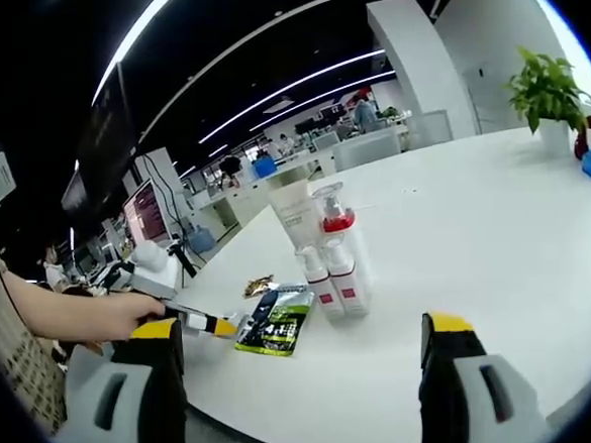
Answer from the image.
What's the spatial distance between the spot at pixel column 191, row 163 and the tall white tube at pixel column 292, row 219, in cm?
About 602.5 cm.
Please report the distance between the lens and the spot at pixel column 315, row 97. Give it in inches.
The depth is 195.3 in.
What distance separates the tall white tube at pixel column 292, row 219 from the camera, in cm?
I'd say 27.3 cm.
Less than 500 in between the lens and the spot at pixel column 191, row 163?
Yep.
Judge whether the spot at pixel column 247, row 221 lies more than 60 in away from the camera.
Yep.
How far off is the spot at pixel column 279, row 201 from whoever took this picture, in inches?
Estimated at 10.7 in.
